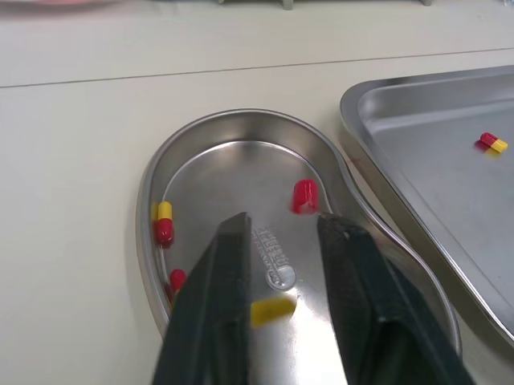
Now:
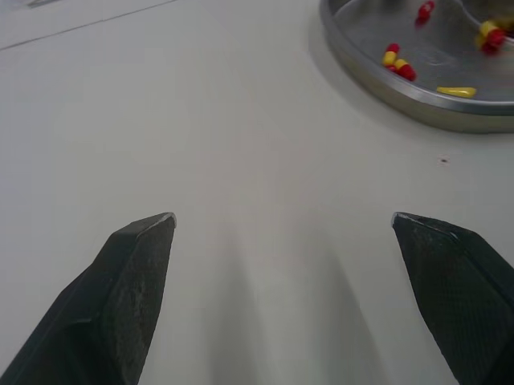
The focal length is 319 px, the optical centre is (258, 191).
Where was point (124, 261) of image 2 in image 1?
on the gripper
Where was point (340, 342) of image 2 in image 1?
out of view
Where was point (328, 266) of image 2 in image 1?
out of view
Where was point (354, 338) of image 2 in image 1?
out of view
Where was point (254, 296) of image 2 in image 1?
out of view
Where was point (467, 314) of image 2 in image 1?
on the gripper
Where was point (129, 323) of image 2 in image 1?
on the gripper
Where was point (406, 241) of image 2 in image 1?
on the gripper
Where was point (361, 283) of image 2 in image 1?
out of view
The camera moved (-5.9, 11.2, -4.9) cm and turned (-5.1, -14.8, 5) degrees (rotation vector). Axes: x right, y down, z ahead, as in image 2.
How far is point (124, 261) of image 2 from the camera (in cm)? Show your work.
In image 1: it moves with the camera, so can't triangulate
Depth by eye ≈ 6.6 cm
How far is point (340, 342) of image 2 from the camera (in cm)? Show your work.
In image 1: out of view, so can't triangulate
Depth by eye ≈ 11.6 cm
